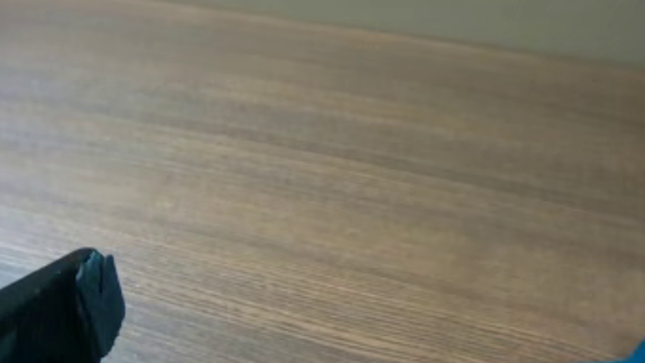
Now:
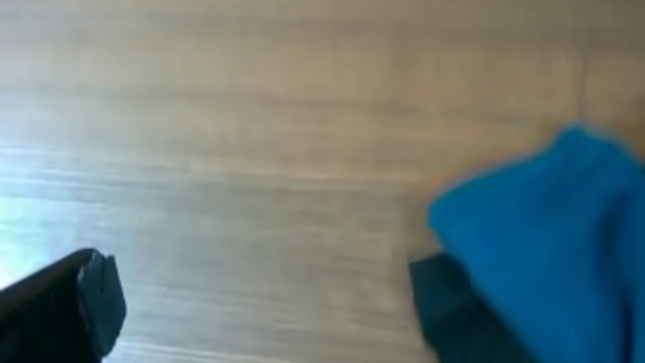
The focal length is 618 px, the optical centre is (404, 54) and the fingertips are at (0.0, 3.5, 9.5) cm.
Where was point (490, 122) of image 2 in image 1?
[561, 322]
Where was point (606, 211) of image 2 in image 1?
out of view
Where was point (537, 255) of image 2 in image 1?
out of view
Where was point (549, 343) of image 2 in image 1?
out of view
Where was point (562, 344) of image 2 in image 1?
out of view
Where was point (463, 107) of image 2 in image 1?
[534, 303]
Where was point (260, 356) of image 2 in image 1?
out of view
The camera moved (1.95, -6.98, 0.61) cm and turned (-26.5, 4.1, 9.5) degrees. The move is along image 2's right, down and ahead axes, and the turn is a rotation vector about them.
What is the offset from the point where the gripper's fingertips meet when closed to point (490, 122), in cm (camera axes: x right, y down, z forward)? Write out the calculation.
Same point in image 1: (561, 322)
Lens distortion: small
Corrected for the turn = (561, 322) rotated by (26.5, -4.1, -9.5) degrees = (520, -2)
Disparity in y = -2 - 122 = -124 px
Pixels from centre = -2 - 54 = -56 px
Depth = (focal length × move down - pixels from centre × move ahead) / disparity = (618 × (-6.98) - (-56) × 0.61) / (-124) = (-4313.64 - (-34.16)) / (-124) = -4279.48 / (-124) = 34.5 cm
Right of the camera = (x - centre x) × depth / focal length = (490 - 404) × 34.5 / 618 = 4.8 cm
Down from the camera = (y - centre y) × depth / focal length = (122 - 54) × 34.5 / 618 = 3.8 cm
From the fingertips = (right, down, depth) - fingertips = (4.8, 3.8, 34.5) - (0.0, 3.5, 9.5) = (4.8, 0.3, 25.0) cm
Would the fingertips close on that exact spot? no
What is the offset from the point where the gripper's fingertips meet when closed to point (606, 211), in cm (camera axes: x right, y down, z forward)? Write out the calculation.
Same point in image 1: out of view, so can't triangulate
Estimated depth ≈ 29.7 cm
Right of the camera = (x - centre x) × depth / focal length = (606 - 404) × 29.7 / 618 = 9.7 cm
Down from the camera = (y - centre y) × depth / focal length = (211 - 54) × 29.7 / 618 = 7.5 cm
From the fingertips = (right, down, depth) - fingertips = (9.7, 7.5, 29.7) - (0.0, 3.5, 9.5) = (9.7, 4.0, 20.2) cm
Would the fingertips close on that exact spot? no
